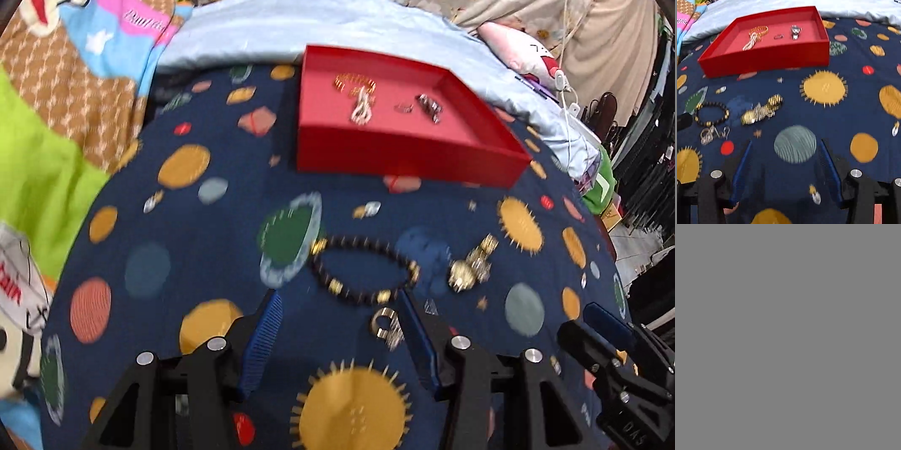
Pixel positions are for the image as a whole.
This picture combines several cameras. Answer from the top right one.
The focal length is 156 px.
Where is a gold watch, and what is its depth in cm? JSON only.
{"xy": [761, 110], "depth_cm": 21.3}
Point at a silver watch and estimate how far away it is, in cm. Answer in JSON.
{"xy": [795, 32], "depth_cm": 33.4}
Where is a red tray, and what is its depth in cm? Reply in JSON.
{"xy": [765, 59], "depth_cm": 24.7}
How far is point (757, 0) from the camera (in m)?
0.581
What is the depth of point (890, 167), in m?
0.133
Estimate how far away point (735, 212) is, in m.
0.132
